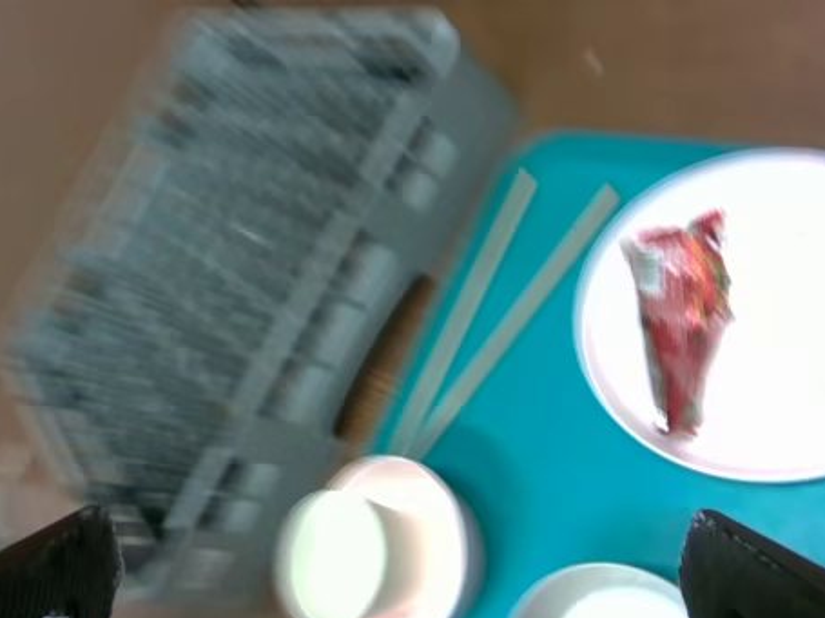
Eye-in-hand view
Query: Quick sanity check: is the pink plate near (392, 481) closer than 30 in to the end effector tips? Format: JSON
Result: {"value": true}
